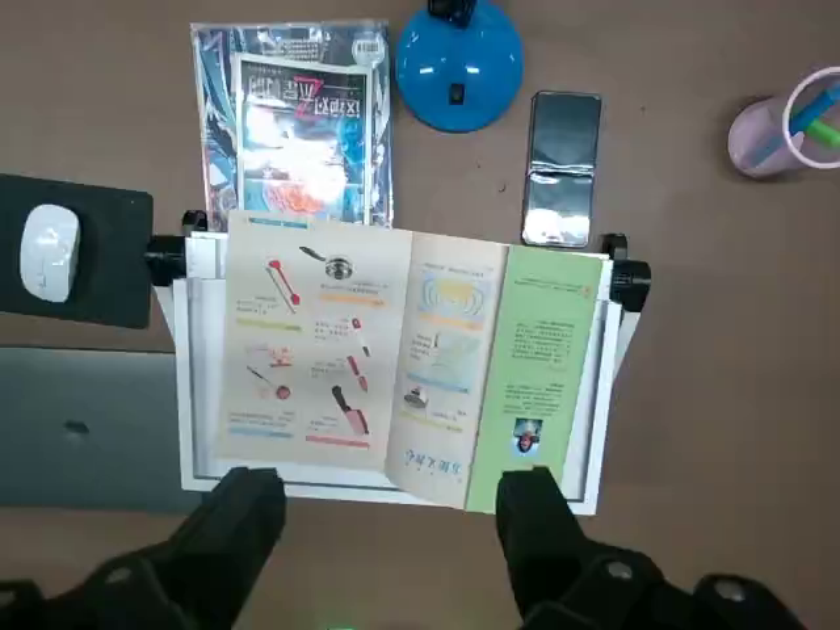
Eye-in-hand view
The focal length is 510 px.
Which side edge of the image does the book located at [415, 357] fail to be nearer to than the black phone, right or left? Right
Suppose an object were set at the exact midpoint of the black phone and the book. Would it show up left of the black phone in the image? Yes
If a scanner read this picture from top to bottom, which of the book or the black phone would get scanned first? The black phone
